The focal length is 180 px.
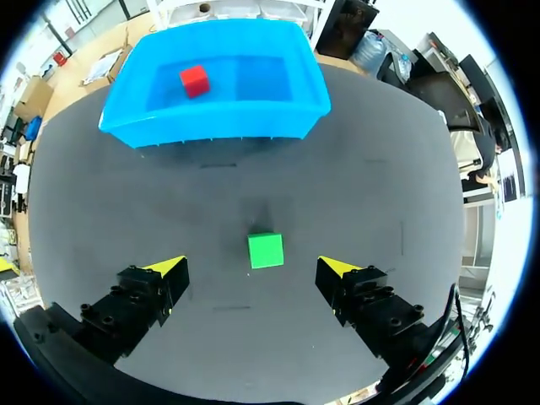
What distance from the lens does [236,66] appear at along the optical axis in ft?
0.67

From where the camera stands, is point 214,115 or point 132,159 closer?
point 214,115

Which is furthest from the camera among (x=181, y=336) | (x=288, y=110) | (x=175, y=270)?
(x=181, y=336)

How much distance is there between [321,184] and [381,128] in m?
0.15

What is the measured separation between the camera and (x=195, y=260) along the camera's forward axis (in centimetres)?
17.0

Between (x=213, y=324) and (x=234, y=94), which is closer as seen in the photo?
(x=213, y=324)

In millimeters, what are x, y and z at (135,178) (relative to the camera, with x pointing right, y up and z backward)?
(-148, 22, -175)

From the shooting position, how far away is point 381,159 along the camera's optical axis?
0.21 m

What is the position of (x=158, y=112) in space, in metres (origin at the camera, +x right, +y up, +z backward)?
(-0.082, 0.069, -0.116)

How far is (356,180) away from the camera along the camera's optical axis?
0.648 feet

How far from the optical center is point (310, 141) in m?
0.20

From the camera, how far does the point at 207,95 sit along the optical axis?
19.5cm

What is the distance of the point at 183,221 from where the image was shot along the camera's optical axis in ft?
0.57

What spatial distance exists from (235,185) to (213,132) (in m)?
0.06

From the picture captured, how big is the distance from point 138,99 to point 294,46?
0.21 m

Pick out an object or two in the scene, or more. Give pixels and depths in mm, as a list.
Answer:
- green cube [267, 251]: 151 mm

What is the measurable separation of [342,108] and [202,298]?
299 millimetres

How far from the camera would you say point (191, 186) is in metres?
0.18
